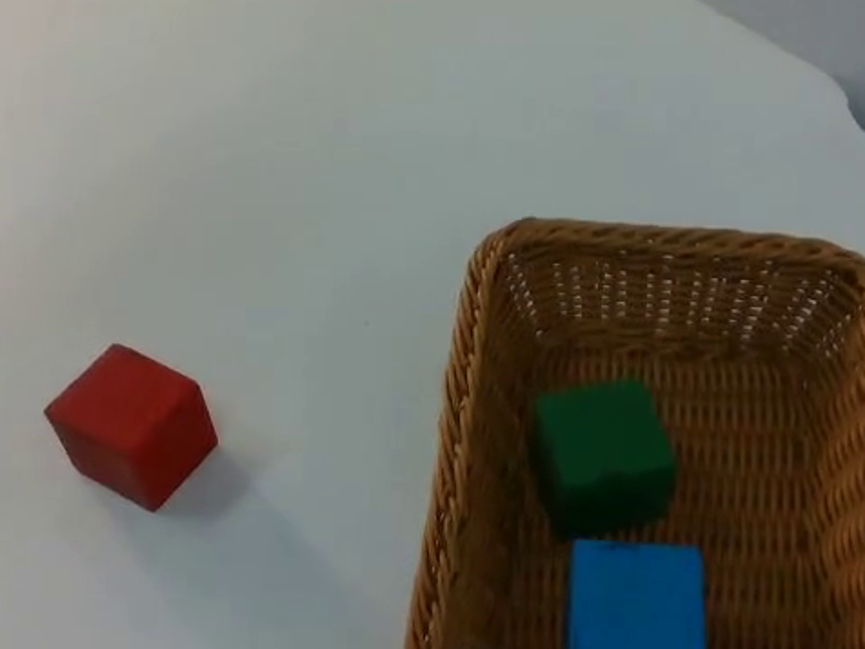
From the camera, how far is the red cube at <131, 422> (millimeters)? 495 mm
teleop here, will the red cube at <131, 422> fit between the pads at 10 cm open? yes
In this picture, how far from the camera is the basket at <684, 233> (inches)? 20.9 in
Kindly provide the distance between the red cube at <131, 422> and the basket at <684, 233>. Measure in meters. 0.272 m
